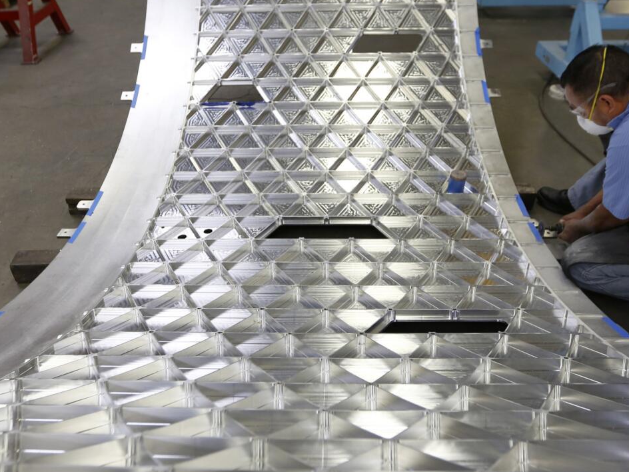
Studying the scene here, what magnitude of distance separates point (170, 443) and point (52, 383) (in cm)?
60

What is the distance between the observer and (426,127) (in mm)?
2656

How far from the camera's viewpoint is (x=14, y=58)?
16.4 ft

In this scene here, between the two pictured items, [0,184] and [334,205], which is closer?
[334,205]

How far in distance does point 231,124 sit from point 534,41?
151 inches

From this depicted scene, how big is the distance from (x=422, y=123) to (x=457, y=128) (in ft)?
0.58

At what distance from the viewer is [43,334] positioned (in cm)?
178

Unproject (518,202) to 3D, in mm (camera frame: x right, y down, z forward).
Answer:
(906, -150, 2301)

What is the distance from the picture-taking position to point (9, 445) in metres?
0.94

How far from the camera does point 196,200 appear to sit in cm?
237

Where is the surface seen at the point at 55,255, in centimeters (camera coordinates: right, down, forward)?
(-128, 10, 258)

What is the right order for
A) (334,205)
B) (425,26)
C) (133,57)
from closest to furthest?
(334,205), (425,26), (133,57)

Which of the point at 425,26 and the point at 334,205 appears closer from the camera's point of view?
the point at 334,205

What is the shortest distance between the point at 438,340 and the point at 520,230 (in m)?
0.80

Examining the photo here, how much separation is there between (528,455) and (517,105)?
3.71 meters

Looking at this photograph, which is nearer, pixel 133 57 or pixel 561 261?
pixel 561 261

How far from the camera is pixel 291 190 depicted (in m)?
2.43

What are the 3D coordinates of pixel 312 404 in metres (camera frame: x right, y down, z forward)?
(0.00, 0.42, 1.29)

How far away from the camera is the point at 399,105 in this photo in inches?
108

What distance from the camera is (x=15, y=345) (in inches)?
68.4

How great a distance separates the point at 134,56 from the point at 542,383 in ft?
15.2

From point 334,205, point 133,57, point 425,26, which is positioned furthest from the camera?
point 133,57

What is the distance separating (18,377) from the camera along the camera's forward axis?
4.91ft
